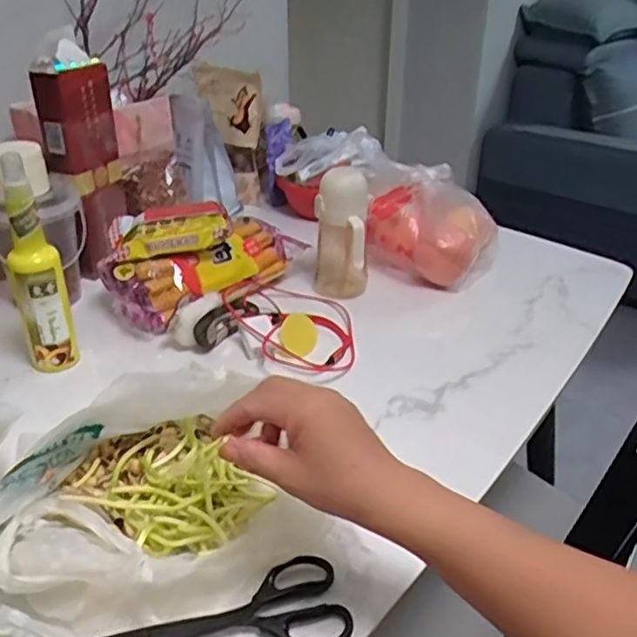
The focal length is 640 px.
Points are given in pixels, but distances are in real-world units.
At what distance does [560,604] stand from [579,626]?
0.014 m

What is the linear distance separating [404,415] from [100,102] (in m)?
0.583

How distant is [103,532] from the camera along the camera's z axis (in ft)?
1.533

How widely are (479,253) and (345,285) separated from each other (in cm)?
19.9

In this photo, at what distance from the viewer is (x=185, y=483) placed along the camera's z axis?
20.80 inches

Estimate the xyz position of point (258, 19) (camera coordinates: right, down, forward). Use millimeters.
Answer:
(-124, -612, 1300)

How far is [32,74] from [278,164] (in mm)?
417

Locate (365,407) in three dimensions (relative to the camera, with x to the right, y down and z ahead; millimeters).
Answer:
(72, 137, 977)

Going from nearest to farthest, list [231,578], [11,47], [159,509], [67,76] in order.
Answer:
[231,578], [159,509], [67,76], [11,47]

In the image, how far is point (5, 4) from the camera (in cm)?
88.0

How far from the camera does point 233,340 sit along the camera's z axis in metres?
0.783

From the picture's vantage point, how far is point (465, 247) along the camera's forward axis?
0.865 meters

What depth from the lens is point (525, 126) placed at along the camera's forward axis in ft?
7.551

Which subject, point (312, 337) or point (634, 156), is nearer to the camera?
point (312, 337)

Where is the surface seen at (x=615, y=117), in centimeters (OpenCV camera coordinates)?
(100.0, -67.8, 213.7)

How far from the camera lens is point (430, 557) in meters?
0.390

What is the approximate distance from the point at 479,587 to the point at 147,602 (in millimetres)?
229

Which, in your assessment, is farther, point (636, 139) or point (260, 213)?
point (636, 139)

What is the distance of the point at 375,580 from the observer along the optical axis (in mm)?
489

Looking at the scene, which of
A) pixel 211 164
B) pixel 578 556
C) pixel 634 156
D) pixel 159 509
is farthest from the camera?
pixel 634 156

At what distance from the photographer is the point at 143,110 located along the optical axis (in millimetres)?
977

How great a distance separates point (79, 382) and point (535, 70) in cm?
198.4

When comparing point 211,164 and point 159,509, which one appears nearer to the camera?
point 159,509
